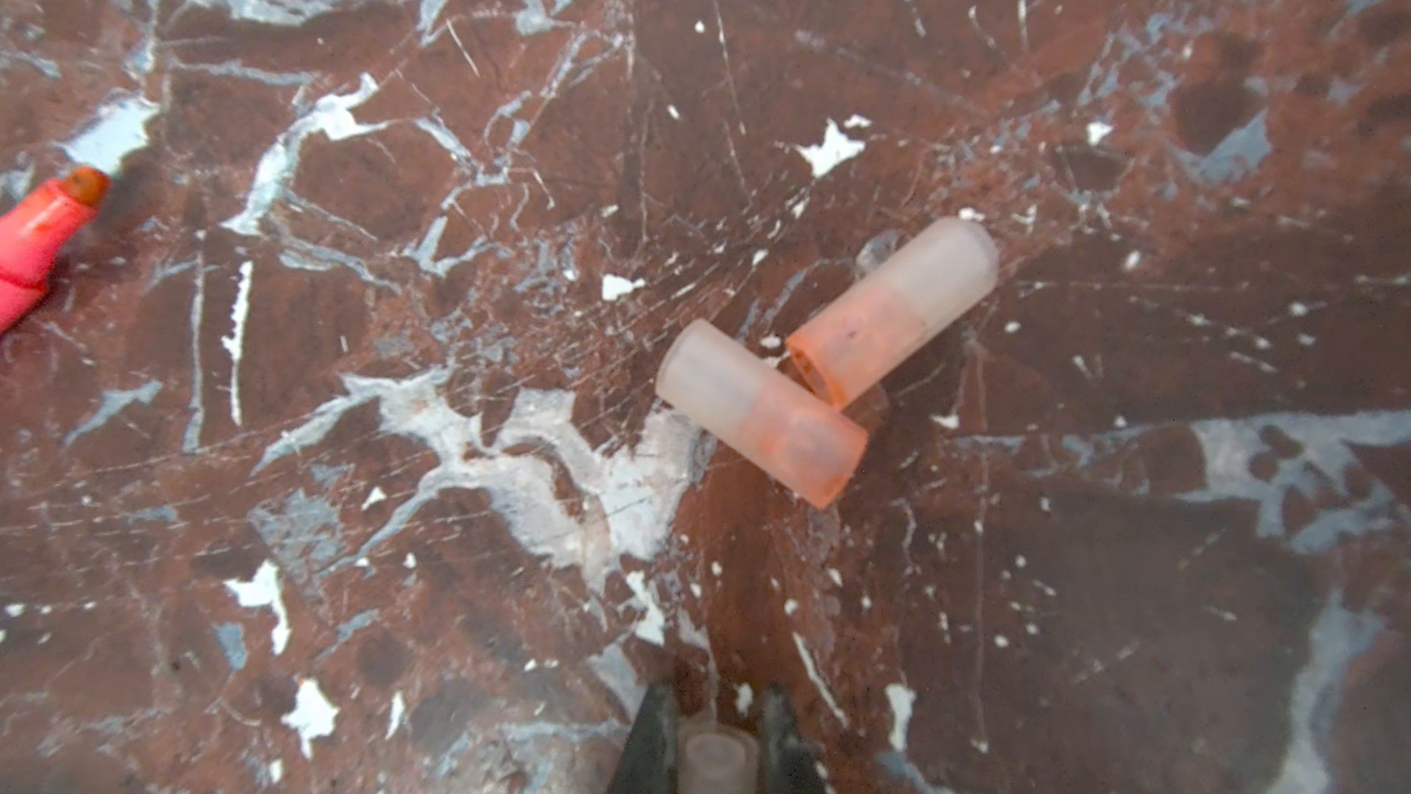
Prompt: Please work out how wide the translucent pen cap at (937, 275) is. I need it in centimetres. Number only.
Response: 1.5

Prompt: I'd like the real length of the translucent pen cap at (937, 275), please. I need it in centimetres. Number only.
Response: 3.9

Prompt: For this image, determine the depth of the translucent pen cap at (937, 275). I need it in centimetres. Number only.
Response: 9.3

